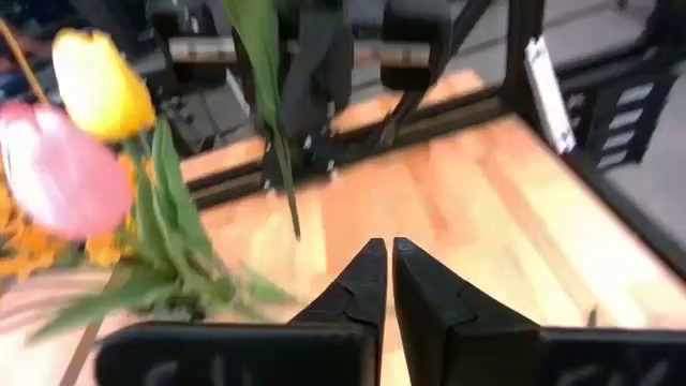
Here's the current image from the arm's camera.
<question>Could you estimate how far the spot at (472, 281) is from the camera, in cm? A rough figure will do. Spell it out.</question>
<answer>thirty-seven centimetres</answer>
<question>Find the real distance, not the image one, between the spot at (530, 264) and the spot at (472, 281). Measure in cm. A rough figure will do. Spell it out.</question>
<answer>six centimetres</answer>
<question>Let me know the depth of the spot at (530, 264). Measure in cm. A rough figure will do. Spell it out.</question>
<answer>thirty-seven centimetres</answer>
